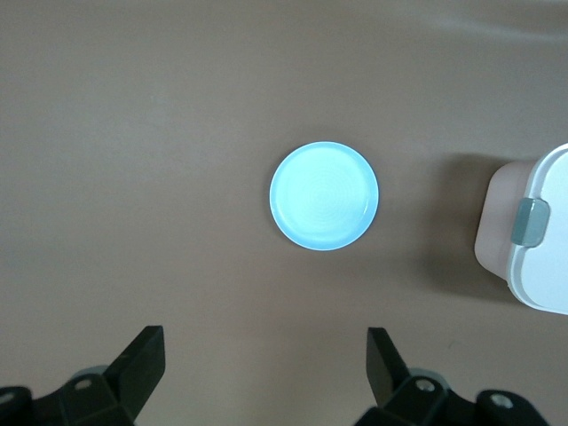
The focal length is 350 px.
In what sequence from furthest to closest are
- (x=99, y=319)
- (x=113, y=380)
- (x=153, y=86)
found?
(x=99, y=319)
(x=153, y=86)
(x=113, y=380)

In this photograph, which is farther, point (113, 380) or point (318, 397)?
point (318, 397)

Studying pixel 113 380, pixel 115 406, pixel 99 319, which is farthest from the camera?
pixel 99 319

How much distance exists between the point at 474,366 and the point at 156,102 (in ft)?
2.484

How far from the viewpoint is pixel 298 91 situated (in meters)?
0.581

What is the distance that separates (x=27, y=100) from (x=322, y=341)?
0.661 metres

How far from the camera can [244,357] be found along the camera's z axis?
2.096 ft

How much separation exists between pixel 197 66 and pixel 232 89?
0.227 ft

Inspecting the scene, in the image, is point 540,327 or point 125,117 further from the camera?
point 540,327

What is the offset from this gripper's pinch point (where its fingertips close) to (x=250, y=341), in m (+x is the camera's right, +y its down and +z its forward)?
(-0.056, 0.168, 0.471)

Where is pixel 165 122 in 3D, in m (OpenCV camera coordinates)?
(-0.206, -0.161, 0.581)

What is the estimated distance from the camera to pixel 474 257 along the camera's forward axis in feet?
2.056

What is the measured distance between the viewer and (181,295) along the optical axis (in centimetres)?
62.0

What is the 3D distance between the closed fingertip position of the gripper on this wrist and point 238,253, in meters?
0.456

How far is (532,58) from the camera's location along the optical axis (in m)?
0.584

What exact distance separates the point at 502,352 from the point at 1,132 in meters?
0.984

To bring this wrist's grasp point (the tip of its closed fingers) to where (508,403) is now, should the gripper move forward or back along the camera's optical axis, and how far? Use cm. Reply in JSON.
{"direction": "back", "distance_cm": 7.0}

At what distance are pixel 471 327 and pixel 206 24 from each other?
2.358ft

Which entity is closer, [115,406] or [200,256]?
[115,406]

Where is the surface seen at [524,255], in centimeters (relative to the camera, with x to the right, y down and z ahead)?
(32.7, 5.3, 46.9)

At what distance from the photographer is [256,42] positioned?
56.9cm

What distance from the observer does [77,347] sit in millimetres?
627

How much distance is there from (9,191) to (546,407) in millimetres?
1074

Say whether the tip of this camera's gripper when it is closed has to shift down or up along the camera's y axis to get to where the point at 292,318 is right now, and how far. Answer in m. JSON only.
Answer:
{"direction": "down", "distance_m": 0.124}

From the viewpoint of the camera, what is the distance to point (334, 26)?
56.9 centimetres

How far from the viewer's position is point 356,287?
2.060 ft

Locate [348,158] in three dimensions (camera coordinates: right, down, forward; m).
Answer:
(0.105, -0.100, 0.588)
